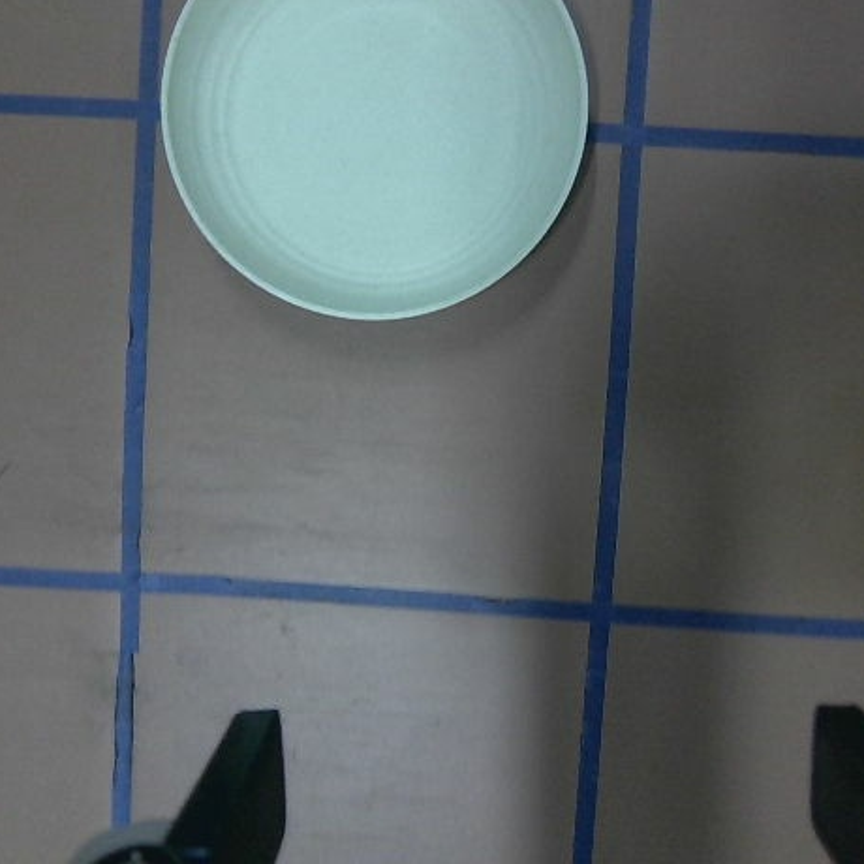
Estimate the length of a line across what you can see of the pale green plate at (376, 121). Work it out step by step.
Actual size ≈ 19.8 cm
Edge pixels: (166, 140), (583, 140)
Size in pixels = 583 - 166 = 417 px
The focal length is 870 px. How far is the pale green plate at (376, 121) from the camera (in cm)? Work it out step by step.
Distance from the camera = focal length · actual size / size in pixels = 870 · 19.8 / 417 = 41.3 cm
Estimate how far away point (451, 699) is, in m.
0.446
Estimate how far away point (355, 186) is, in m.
0.432
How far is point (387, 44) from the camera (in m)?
0.428
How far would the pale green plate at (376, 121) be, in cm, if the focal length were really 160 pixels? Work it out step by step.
Distance from the camera = focal length · actual size / size in pixels = 160 · 19.8 / 417 = 7.6 cm
